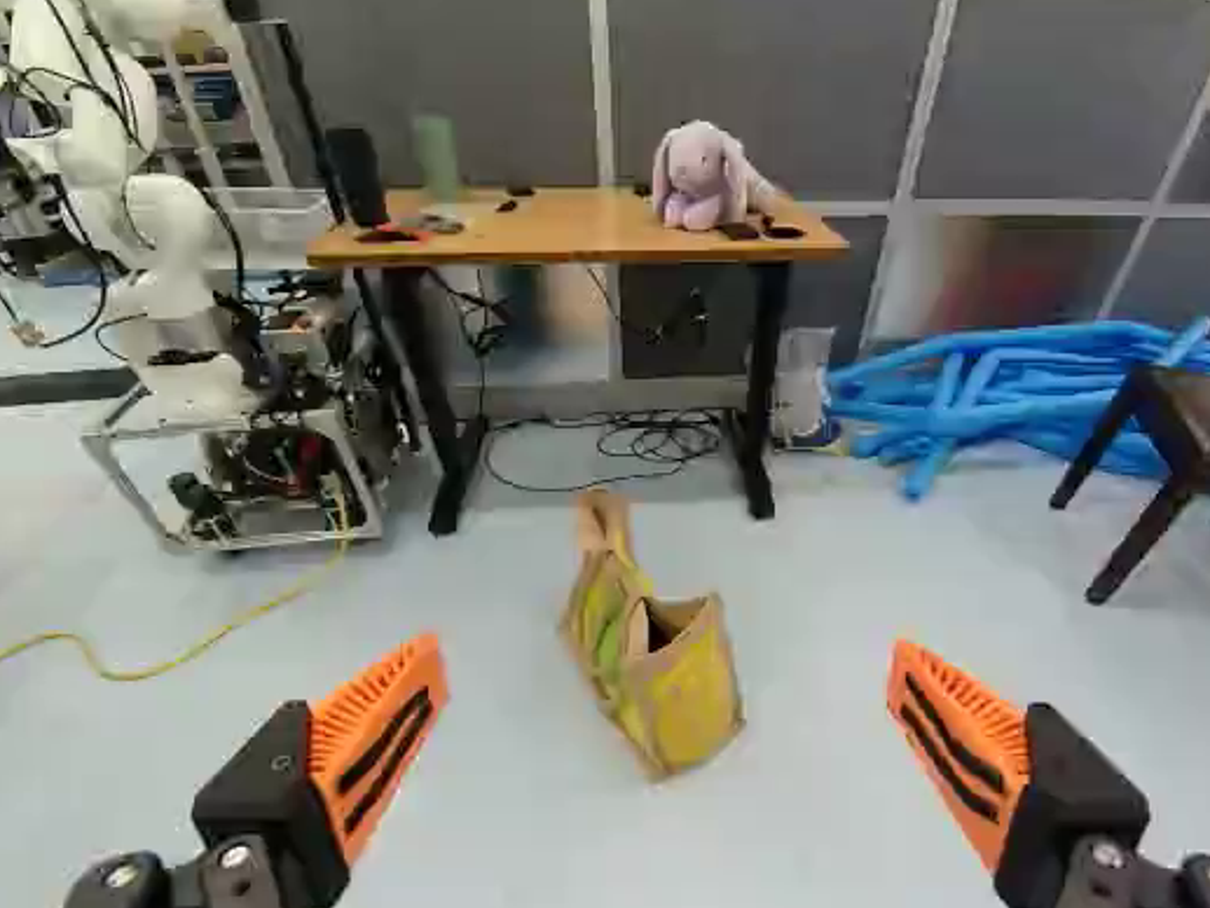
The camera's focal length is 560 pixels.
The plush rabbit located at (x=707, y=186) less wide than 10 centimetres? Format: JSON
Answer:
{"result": false}
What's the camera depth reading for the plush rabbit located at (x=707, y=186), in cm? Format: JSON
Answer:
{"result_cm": 114.5}
